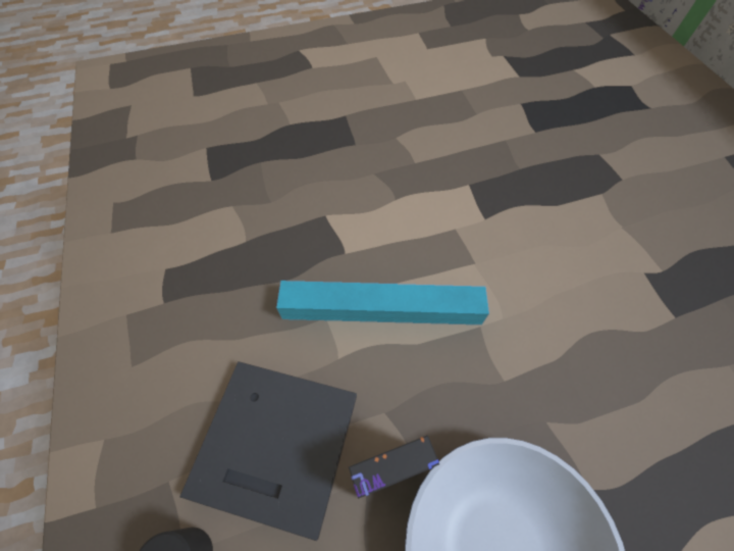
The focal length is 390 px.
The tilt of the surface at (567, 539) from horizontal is 37°.
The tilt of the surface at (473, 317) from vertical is 2°.
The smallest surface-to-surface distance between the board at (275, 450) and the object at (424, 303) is 0.045 metres.
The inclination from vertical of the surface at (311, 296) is 90°.
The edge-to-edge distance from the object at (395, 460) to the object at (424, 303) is 0.094 metres.
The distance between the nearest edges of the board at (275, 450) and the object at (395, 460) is 0.010 metres.
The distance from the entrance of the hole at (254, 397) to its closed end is 0.003 metres.
